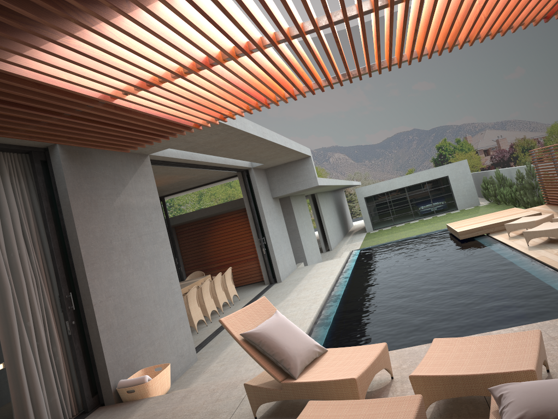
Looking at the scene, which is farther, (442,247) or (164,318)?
(442,247)

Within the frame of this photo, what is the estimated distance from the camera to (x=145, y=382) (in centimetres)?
540

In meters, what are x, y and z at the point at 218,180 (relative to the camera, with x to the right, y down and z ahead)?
(-1.83, -0.87, 14.56)

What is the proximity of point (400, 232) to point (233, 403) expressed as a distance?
2098 centimetres

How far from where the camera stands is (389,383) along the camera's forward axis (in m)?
4.03

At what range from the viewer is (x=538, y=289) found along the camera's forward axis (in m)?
6.58

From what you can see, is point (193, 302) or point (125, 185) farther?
point (193, 302)

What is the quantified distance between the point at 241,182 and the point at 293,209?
441 cm

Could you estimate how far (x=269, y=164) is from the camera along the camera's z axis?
14015mm

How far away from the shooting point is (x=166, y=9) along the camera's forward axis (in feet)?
9.05

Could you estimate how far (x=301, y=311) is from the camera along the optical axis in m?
9.10

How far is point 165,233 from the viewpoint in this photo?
7.54 meters

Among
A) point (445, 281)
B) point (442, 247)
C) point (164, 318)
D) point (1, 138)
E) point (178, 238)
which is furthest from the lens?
point (178, 238)

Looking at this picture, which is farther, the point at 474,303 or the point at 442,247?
the point at 442,247

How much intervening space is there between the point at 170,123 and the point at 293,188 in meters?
9.65

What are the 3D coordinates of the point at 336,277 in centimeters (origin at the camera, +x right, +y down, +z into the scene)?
(141, 165, 1198)

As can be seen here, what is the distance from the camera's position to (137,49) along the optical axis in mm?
3032

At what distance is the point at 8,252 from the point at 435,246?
10.2 m

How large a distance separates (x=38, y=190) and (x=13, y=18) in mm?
3447

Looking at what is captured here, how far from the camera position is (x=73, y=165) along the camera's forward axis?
5691 millimetres

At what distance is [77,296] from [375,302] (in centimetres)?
482

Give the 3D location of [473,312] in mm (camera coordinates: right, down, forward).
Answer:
(2490, 1314, 6332)

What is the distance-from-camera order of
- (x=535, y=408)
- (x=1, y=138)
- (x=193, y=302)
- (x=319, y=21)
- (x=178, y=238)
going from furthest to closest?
1. (x=178, y=238)
2. (x=193, y=302)
3. (x=1, y=138)
4. (x=319, y=21)
5. (x=535, y=408)
